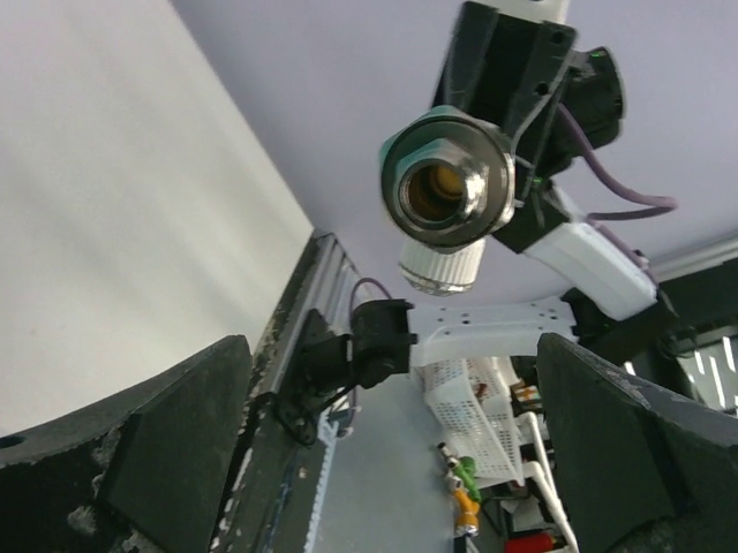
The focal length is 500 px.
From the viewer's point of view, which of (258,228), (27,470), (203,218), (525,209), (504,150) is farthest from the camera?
(258,228)

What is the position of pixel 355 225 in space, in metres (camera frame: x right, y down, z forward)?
(-0.022, -0.088, 0.862)

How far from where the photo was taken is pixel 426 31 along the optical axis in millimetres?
687

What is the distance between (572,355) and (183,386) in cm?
8.7

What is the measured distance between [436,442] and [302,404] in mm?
468

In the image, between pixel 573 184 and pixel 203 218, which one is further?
pixel 573 184

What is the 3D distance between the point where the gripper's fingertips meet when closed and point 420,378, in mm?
892

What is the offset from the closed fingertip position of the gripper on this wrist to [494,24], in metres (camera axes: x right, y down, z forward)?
(0.061, -0.157, 0.118)

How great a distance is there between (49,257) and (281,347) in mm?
283

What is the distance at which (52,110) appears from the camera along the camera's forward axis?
431 mm

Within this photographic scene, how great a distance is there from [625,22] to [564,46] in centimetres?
50.6

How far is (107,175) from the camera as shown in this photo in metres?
0.460

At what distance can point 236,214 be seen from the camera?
0.630 metres

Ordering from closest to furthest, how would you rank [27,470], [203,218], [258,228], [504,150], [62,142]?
[27,470]
[504,150]
[62,142]
[203,218]
[258,228]

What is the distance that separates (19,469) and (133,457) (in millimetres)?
26

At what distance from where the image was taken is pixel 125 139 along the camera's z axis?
49.8 centimetres

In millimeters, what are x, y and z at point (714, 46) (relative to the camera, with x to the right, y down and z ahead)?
(473, -315, 648)

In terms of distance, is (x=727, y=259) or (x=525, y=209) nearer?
(x=525, y=209)

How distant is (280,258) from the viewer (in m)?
0.686

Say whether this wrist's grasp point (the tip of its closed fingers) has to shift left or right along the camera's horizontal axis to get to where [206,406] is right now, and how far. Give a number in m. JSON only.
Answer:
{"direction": "left", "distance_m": 0.044}

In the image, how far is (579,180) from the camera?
0.767 m

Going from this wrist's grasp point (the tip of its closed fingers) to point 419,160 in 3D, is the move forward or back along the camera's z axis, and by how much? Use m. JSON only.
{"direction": "back", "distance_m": 0.020}

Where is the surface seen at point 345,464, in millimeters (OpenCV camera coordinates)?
(-29, 240, 635)

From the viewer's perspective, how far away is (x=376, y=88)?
0.736m

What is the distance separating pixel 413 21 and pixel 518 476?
907 mm

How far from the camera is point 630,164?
74.7 cm

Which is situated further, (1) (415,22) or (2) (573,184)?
(2) (573,184)
